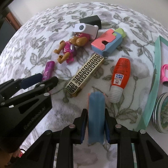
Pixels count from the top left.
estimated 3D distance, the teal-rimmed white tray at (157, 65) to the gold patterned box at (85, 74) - 13.8 centimeters
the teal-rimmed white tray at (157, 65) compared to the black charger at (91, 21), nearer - The teal-rimmed white tray
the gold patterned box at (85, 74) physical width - 2.2 centimeters
